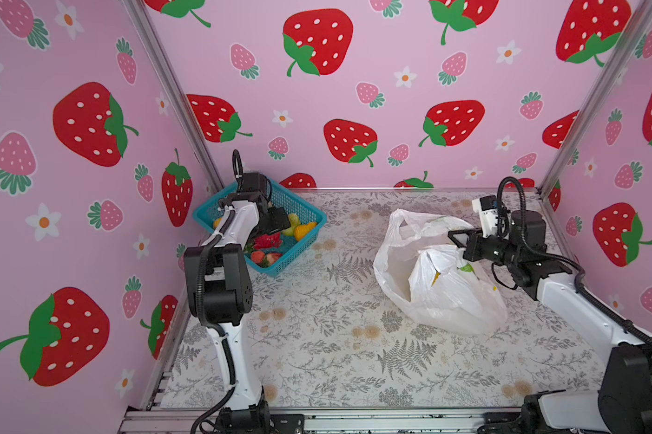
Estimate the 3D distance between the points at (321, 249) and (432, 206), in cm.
42.5
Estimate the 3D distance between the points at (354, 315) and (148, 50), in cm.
86.6
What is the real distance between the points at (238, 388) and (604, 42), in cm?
119.2
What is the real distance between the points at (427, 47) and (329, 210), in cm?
58.6
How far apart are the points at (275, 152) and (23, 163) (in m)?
0.67
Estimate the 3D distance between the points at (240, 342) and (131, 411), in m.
0.45
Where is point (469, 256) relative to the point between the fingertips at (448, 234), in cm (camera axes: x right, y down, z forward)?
2.2, 4.7, -9.4
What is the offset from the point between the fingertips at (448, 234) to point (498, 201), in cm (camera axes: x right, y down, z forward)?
7.9, -7.5, -11.4
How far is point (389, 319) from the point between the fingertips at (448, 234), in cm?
28.9
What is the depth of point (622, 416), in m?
0.44
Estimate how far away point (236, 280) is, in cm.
57.5
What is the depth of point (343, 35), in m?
0.88
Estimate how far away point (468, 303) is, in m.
0.77
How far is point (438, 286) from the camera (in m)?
0.72
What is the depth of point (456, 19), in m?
0.84
